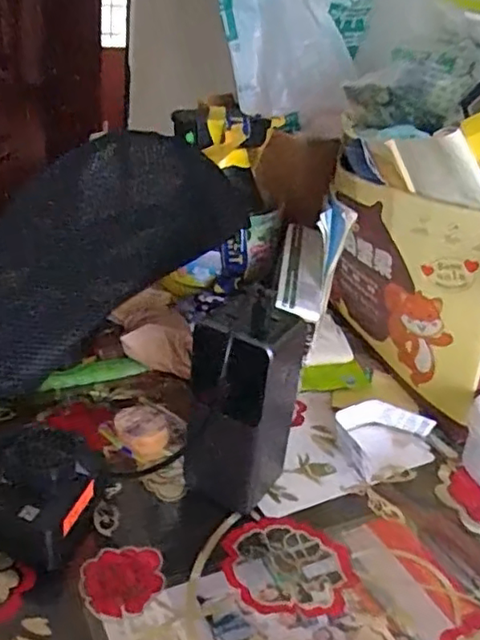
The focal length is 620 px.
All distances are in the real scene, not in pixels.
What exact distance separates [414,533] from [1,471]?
27.1 cm

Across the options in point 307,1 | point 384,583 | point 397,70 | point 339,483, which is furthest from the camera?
point 307,1

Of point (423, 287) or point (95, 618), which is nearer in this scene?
point (95, 618)

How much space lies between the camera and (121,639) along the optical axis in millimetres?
326

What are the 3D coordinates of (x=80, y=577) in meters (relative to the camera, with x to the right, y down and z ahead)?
(-0.092, 0.146, 0.352)

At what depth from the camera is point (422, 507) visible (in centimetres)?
43.6

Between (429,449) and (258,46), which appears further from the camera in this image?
(258,46)

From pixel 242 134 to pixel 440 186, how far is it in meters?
0.210

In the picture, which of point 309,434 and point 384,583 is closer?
point 384,583

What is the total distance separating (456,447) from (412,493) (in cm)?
7.1

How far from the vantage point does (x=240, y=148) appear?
0.605 meters

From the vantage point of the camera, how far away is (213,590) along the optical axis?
14.11 inches

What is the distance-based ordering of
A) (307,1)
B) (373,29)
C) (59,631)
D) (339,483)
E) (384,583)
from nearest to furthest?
(59,631) < (384,583) < (339,483) < (307,1) < (373,29)

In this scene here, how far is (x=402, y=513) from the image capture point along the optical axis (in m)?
0.431

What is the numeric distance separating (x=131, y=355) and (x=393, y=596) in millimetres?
271

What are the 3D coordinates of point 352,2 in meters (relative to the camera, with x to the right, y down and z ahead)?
(0.123, -0.355, 0.693)

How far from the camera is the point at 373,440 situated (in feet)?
1.606

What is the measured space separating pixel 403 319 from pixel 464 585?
7.94 inches

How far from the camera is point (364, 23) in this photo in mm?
734

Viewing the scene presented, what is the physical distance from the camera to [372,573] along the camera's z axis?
15.13 inches

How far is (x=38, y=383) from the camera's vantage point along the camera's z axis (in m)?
0.487

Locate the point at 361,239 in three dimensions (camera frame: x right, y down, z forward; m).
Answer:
(0.099, -0.068, 0.532)

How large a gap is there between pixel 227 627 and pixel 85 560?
0.090 m
